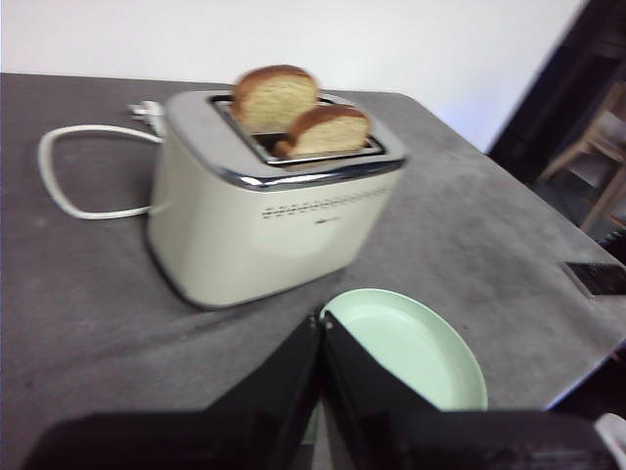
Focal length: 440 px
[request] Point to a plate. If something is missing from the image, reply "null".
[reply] x=411, y=347
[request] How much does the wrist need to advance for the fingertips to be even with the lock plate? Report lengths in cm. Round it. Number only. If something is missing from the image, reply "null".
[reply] null
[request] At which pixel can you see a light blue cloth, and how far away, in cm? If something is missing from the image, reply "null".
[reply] null
